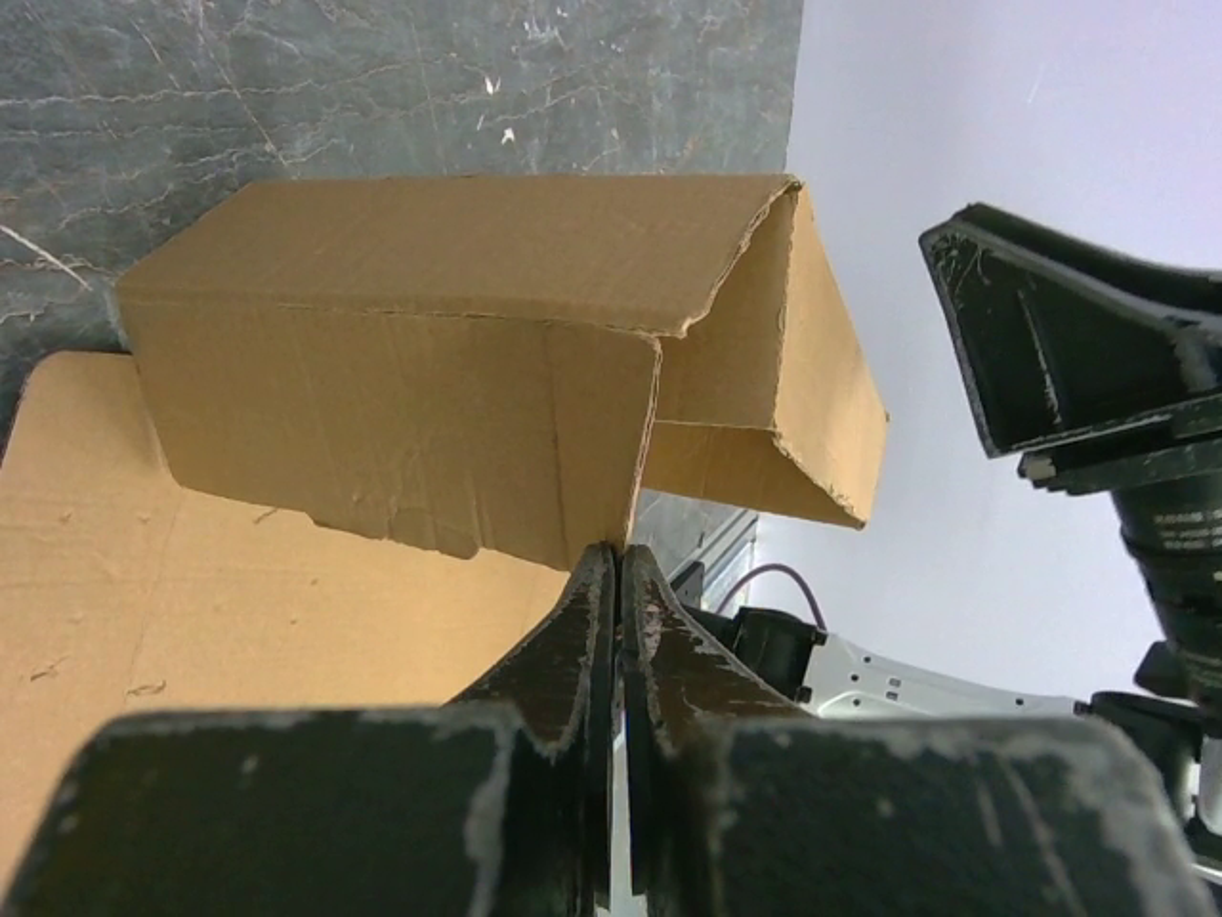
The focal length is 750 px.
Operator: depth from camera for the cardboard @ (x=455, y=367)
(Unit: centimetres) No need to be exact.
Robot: 16
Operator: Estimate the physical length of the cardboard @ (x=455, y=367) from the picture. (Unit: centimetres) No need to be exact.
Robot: 23
